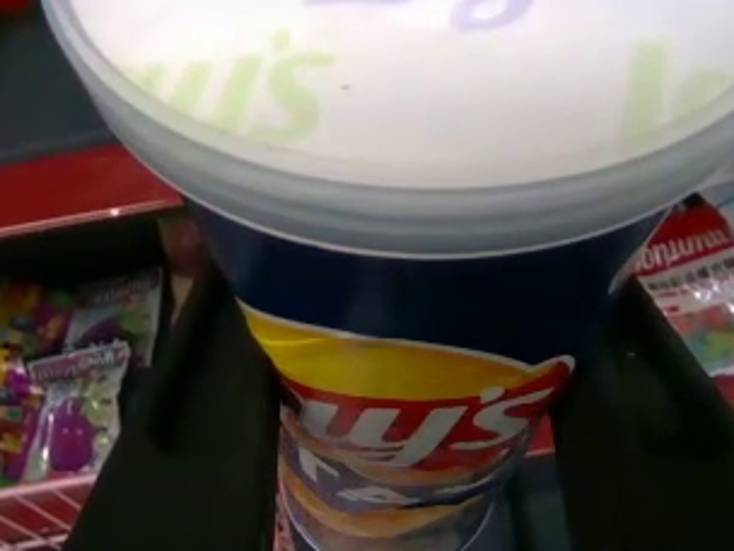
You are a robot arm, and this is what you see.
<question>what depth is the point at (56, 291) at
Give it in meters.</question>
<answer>Looks like 0.884m.</answer>
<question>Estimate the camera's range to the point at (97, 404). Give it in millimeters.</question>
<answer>It's roughly 761mm from the lens.</answer>
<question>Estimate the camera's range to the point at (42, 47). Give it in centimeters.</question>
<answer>Depth: 49.3cm.</answer>
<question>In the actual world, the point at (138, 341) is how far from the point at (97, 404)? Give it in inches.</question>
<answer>My estimate is 3.2in.</answer>
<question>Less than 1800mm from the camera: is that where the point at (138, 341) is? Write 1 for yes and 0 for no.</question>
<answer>1</answer>
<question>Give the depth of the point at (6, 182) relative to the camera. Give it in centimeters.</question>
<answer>The depth is 41.6cm.</answer>
